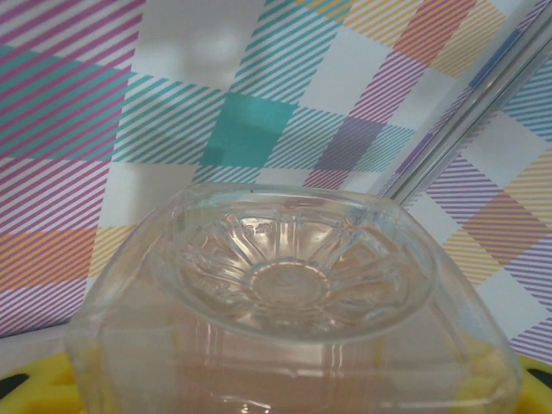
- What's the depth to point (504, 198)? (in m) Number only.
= 0.531
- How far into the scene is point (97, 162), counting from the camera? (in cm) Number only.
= 29.5
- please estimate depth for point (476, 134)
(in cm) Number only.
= 55.6
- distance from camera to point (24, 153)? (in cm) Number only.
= 25.8
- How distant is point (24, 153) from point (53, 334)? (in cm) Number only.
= 26.5
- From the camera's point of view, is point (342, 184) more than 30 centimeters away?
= yes
